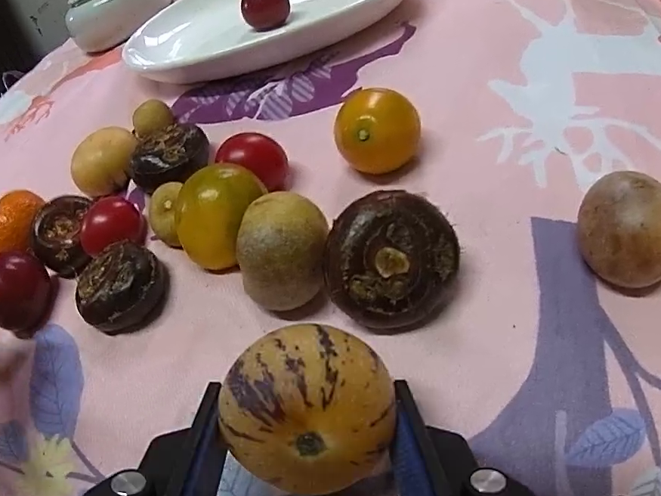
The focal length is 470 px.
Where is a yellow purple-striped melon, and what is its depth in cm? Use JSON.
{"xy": [307, 409], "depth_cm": 9.4}
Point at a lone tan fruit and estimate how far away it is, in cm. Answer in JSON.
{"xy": [629, 227], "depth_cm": 11.9}
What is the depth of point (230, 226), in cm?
17.0
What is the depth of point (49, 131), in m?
0.361
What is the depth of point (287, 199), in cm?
15.0
